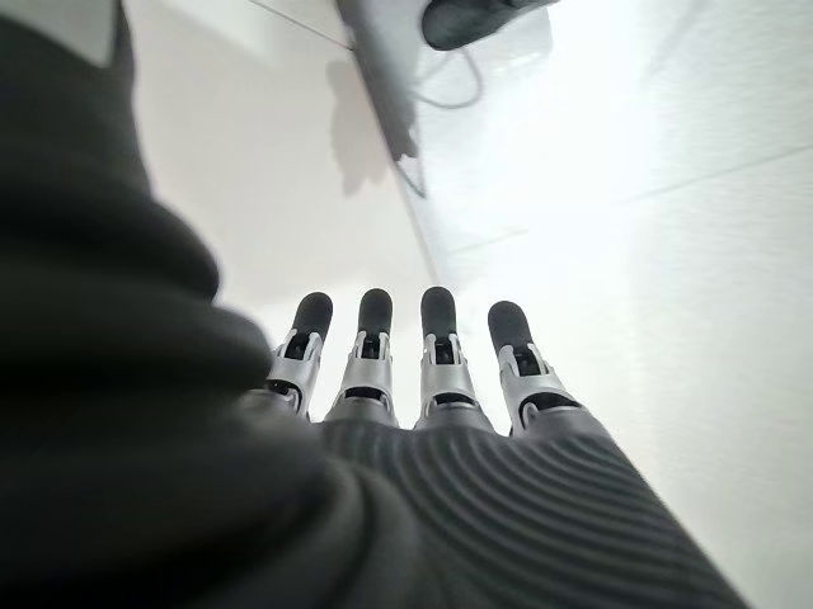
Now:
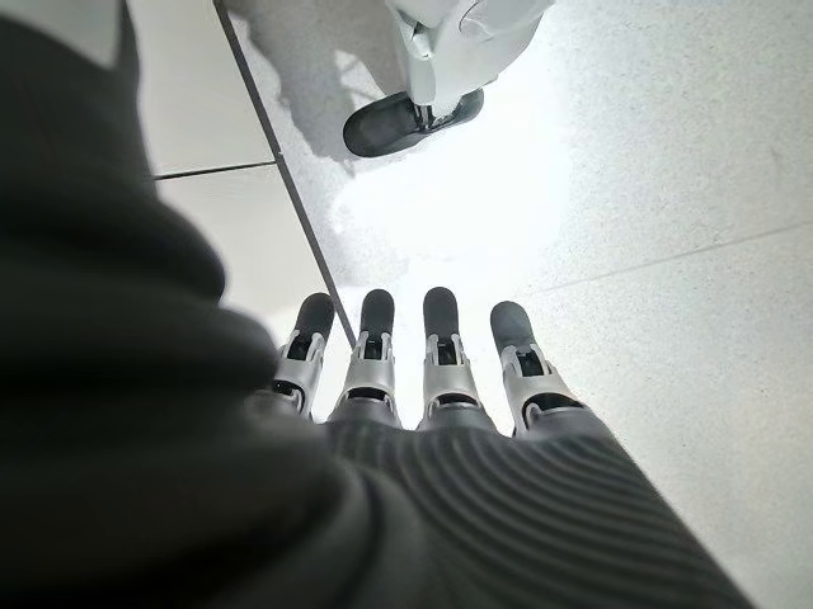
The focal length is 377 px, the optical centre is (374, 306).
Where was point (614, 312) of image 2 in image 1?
[742, 216]
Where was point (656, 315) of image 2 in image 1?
[794, 217]
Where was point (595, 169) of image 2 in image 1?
[718, 37]
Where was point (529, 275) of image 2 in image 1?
[635, 176]
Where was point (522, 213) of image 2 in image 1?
[628, 100]
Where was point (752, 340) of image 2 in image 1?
out of view
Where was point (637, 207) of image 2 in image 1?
[771, 82]
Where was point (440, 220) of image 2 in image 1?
[528, 118]
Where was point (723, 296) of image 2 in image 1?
out of view
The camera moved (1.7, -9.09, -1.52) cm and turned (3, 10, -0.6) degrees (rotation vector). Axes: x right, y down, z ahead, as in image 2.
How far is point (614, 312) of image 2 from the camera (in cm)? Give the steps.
In image 1: (742, 216)
Lens distortion: small
Without the rotation = (742, 216) rotated by (-3, -10, 0.6) degrees = (629, 250)
Disparity in y = 250 - 312 = -62 px
Pixels from centre = 250 - 306 = -56 px
Depth = (focal length * move down - pixels from centre * move ahead) / disparity = (377 * (-9.09) - (-56) * (-1.52)) / (-62) = (-3426.93 - 85.12) / (-62) = -3512.05 / (-62) = 56.6 cm
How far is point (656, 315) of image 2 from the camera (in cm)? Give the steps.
In image 1: (794, 217)
Lens distortion: too large to triangulate
Depth by eye: about 55.5 cm
